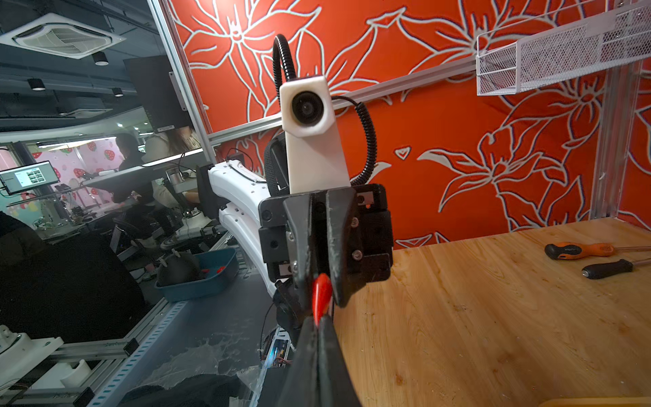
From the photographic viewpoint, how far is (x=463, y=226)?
69.3cm

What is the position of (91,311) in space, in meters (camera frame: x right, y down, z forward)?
(-1.123, 0.521, 1.126)

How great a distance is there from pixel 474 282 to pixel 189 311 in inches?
29.49

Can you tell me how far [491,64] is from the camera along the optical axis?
0.487 meters

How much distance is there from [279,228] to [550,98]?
2.508ft

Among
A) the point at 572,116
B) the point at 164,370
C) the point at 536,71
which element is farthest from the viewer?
the point at 572,116

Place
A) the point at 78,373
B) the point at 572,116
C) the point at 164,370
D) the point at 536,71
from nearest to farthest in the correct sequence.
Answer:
the point at 536,71 → the point at 164,370 → the point at 78,373 → the point at 572,116

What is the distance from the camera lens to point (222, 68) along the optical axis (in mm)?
623

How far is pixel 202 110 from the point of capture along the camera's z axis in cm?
65.9

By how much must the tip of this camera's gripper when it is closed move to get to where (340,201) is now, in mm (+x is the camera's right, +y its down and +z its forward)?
(15, -49, 65)

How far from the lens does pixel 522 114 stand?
1.917ft

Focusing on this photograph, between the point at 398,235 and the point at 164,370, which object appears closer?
the point at 164,370

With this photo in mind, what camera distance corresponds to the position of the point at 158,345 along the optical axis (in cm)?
56.9

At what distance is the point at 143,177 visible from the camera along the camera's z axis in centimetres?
77.3

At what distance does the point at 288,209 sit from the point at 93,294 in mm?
1567

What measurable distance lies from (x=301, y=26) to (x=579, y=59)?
0.574 m

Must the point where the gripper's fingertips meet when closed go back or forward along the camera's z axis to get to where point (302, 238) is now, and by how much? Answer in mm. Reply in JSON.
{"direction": "forward", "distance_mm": 47}

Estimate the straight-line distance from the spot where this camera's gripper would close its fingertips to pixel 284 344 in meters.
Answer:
0.461

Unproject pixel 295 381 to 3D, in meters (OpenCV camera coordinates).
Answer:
(-0.006, 0.047, 0.063)

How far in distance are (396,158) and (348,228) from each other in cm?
55.8

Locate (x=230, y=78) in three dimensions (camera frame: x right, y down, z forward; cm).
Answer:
(-24.2, -30.8, 62.8)

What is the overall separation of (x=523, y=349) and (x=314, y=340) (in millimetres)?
472

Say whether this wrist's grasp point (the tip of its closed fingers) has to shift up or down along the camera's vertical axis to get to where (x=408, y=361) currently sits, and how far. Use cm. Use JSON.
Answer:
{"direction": "down", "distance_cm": 21.1}

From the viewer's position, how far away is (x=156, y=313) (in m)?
0.694

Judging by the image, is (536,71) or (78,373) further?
(78,373)

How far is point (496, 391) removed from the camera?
32.5 cm
